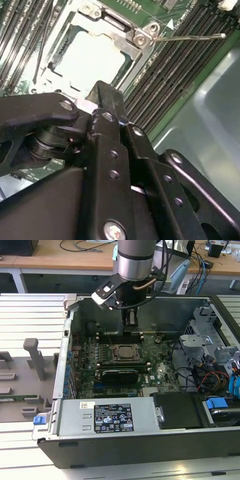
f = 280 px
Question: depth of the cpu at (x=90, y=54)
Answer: Roughly 8.4 inches

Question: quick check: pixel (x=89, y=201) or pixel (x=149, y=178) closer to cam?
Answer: Pixel (x=89, y=201)

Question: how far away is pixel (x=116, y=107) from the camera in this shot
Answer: Roughly 5.8 inches

